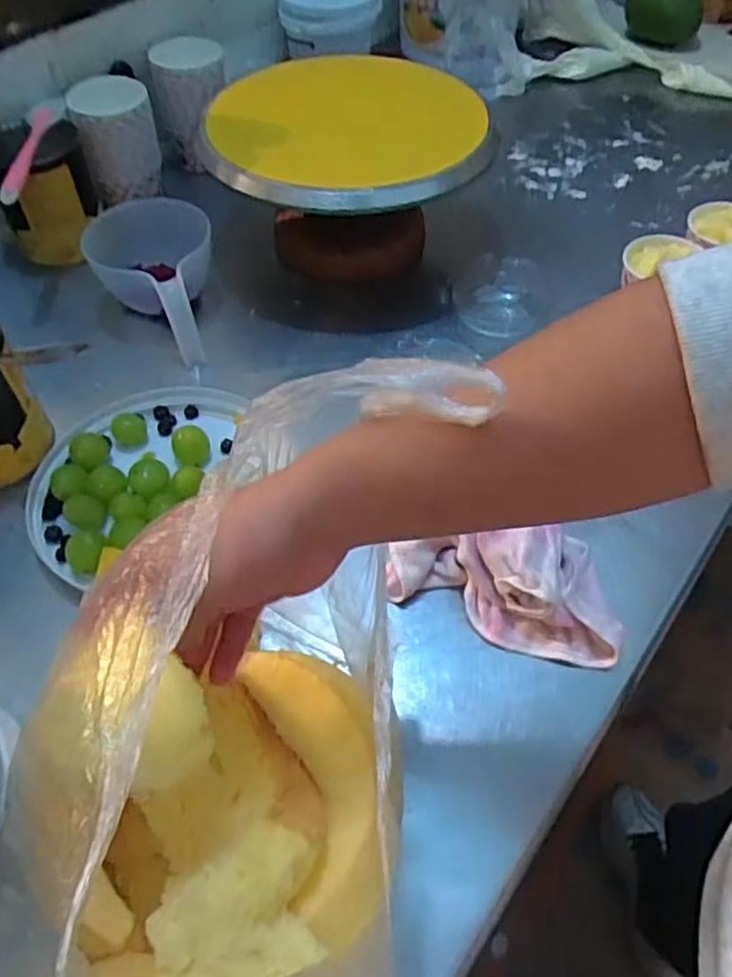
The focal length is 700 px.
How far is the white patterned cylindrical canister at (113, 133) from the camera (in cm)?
75.3
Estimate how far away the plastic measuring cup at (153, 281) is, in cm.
68.2
